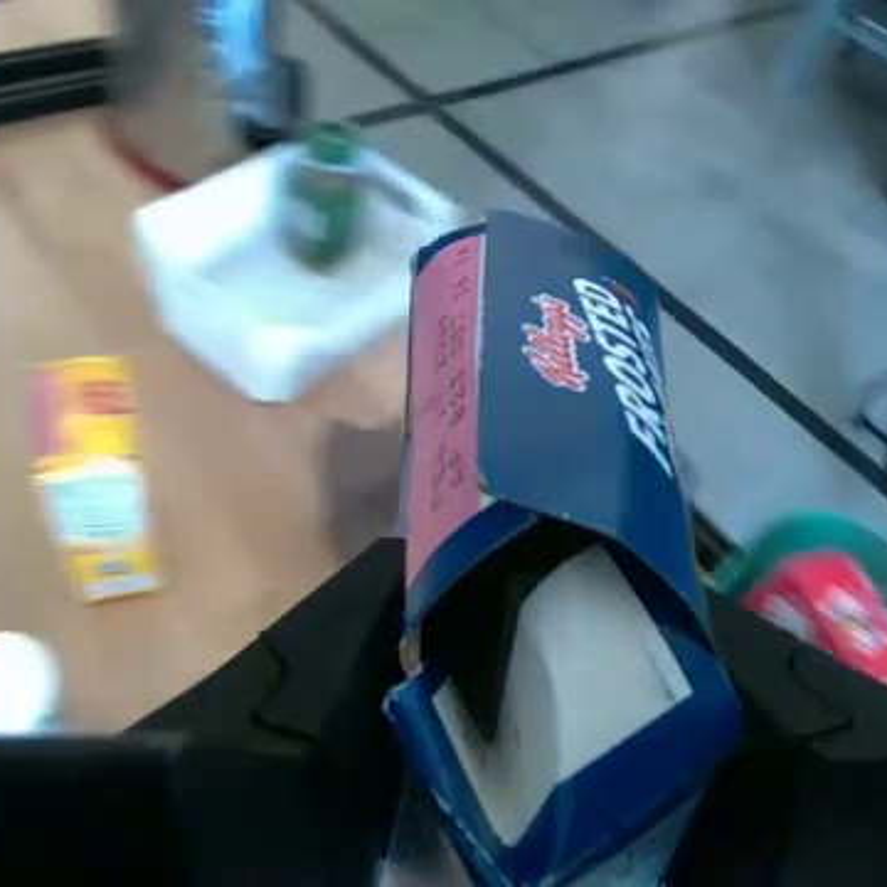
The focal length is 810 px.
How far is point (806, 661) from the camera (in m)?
0.071
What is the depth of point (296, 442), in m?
0.533
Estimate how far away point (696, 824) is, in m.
0.074
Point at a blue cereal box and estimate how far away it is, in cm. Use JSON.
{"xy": [562, 705], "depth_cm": 6.6}
